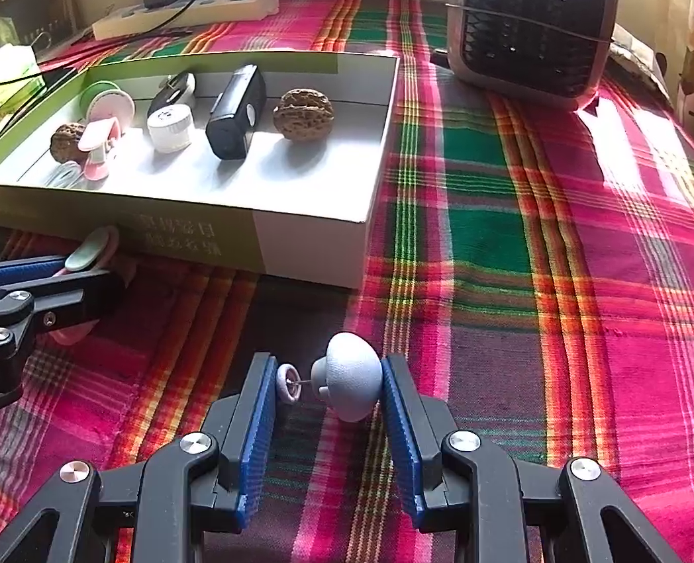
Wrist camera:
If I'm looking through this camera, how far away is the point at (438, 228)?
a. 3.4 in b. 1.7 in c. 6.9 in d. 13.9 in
c
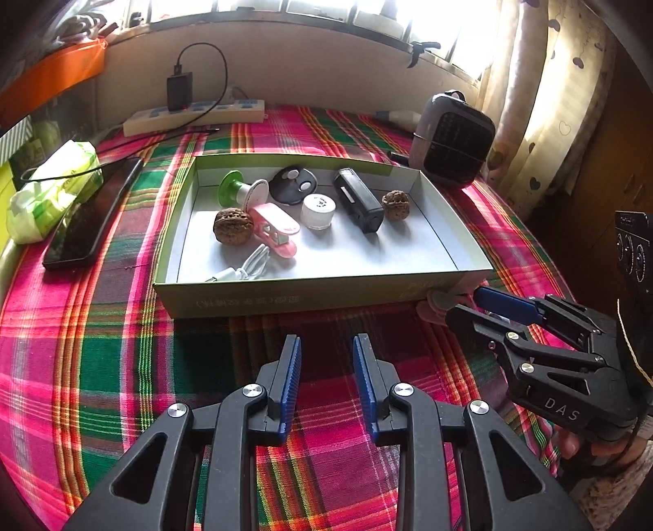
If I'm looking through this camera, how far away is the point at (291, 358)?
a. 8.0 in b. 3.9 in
b
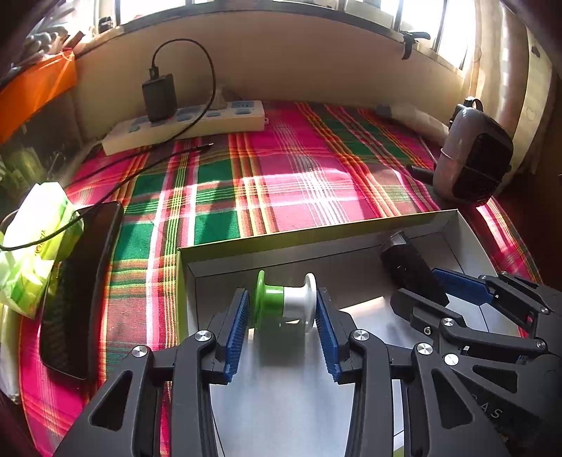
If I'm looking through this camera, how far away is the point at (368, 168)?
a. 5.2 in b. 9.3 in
b
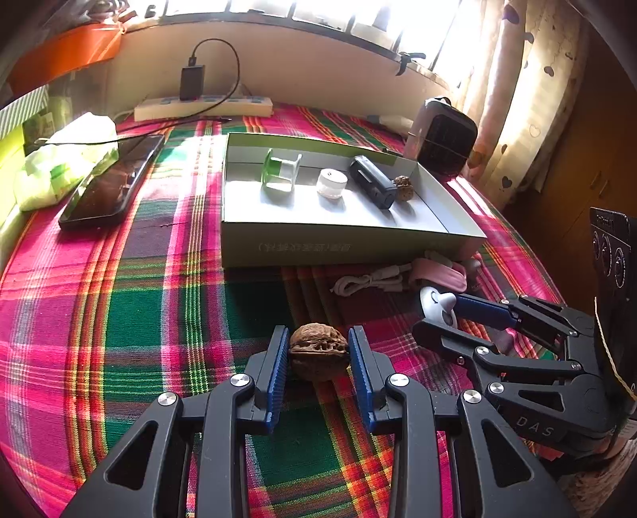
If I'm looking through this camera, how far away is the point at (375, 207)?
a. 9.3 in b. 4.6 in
a
